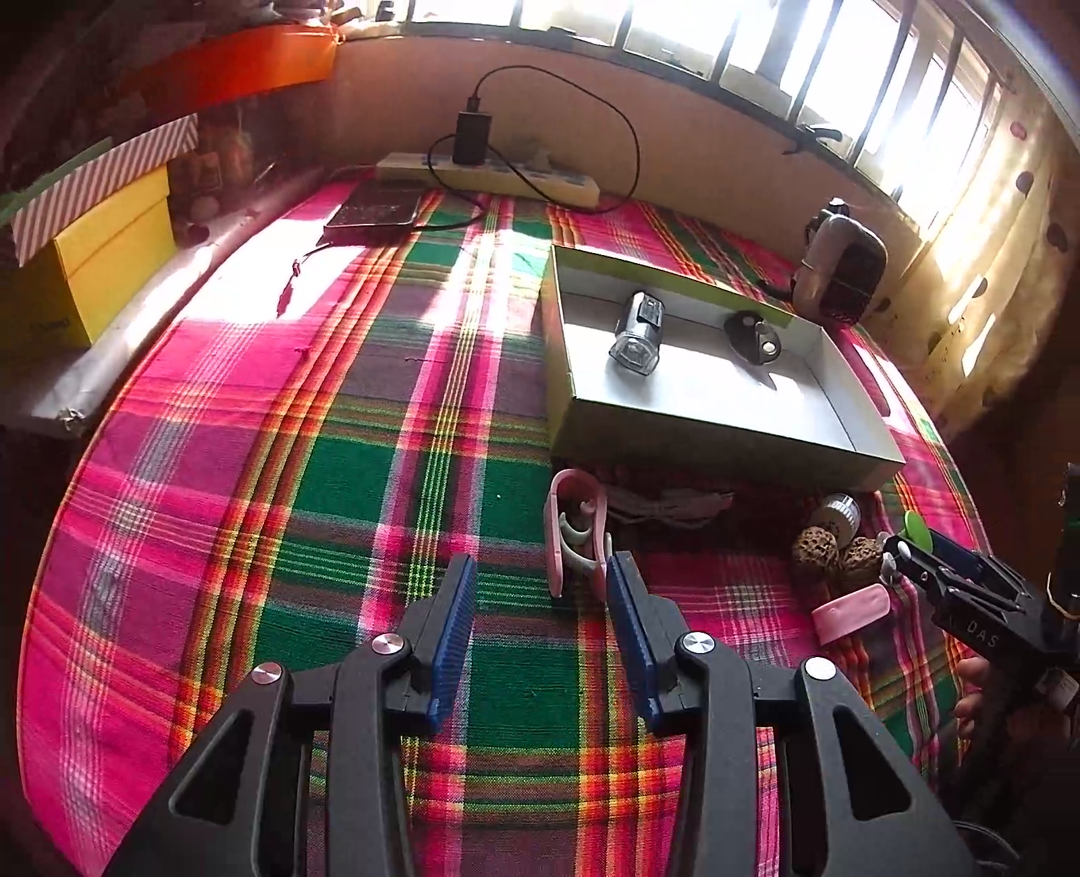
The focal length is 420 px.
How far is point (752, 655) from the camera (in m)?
0.144
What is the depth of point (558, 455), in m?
0.183
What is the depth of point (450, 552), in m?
0.149
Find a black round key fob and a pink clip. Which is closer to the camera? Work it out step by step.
Black round key fob: at (751, 336), depth ≈ 26.6 cm
Pink clip: at (575, 488), depth ≈ 16.5 cm
Comparison: 16.5 < 26.6
Closer: pink clip
